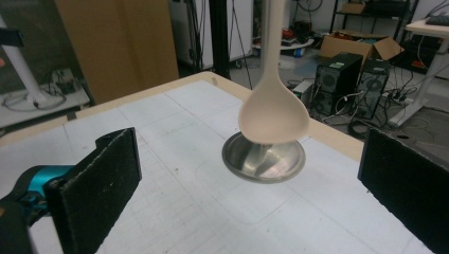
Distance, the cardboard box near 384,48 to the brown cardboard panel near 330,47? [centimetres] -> 48.7 centimetres
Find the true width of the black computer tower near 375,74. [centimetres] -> 15.0 centimetres
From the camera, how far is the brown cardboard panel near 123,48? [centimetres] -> 173.0 centimetres
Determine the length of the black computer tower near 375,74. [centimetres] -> 41.5 centimetres
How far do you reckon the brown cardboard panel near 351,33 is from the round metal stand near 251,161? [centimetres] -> 281.5 centimetres
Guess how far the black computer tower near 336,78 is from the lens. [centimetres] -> 151.9 centimetres
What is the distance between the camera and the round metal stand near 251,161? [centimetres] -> 39.3 centimetres
